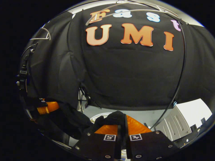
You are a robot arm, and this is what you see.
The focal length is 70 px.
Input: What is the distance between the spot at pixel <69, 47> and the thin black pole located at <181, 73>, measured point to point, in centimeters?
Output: 116.2 cm
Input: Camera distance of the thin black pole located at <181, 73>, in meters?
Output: 0.267 m
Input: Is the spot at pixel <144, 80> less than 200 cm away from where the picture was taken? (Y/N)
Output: Y
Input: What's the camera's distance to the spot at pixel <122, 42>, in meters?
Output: 0.707 m
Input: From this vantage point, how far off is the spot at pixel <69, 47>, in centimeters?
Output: 73.8 cm
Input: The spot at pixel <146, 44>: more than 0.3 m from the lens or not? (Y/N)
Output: Y
